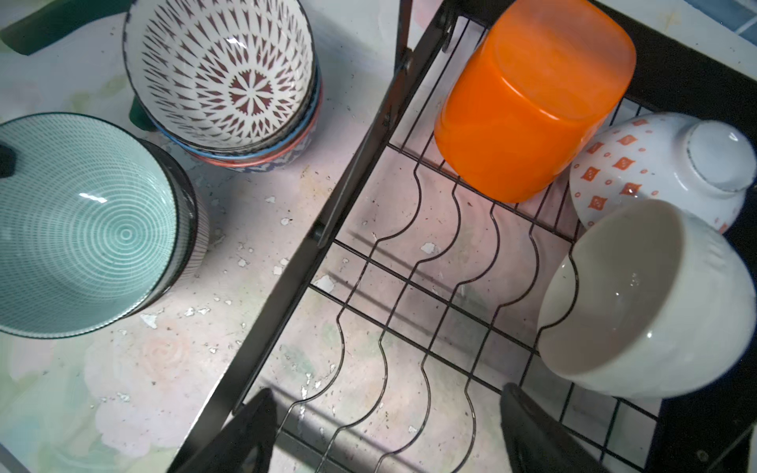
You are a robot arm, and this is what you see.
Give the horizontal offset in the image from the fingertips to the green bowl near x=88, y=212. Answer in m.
0.194 m to the left

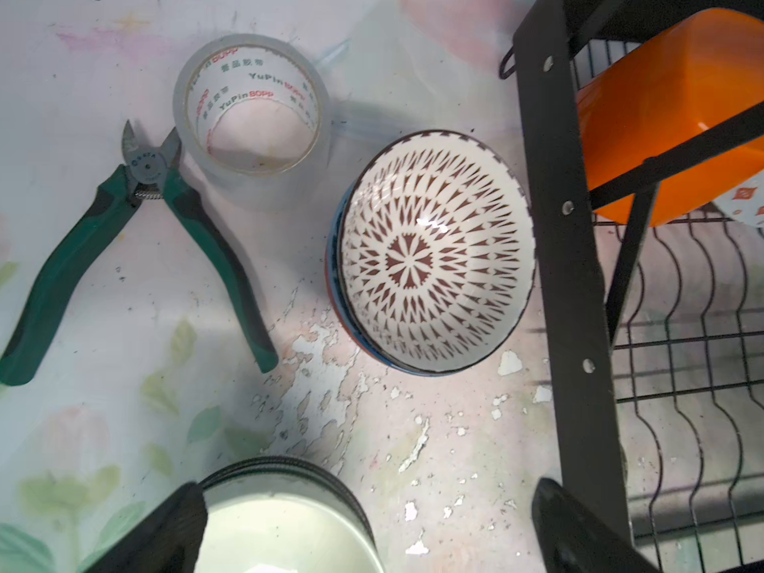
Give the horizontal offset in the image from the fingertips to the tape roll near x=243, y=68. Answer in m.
0.078 m to the left

